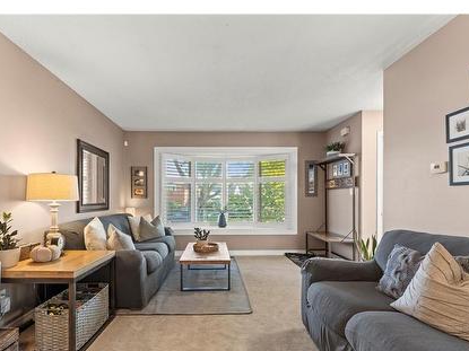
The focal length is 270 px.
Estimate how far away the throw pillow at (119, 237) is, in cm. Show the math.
Endpoints: (107, 244), (134, 245)
Actual span ~ 30.2 cm
Span in the image = sqrt((134 - 107)**2 + (245 - 244)**2) = 27 px
Depth = focal length * actual span / span in the image = 270 * 30.2 / 27 = 302.0 cm
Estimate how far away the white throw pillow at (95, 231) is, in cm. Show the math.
Endpoints: (95, 217), (95, 250)
Actual span ~ 35.0 cm
Span in the image = 250 - 217 = 33 px
Depth = focal length * actual span / span in the image = 270 * 35.0 / 33 = 286.4 cm
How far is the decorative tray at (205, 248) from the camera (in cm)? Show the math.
Endpoints: (193, 248), (218, 247)
Actual span ~ 33.9 cm
Span in the image = sqrt((218 - 193)**2 + (248 - 247)**2) = 25 px
Depth = focal length * actual span / span in the image = 270 * 33.9 / 25 = 366.1 cm
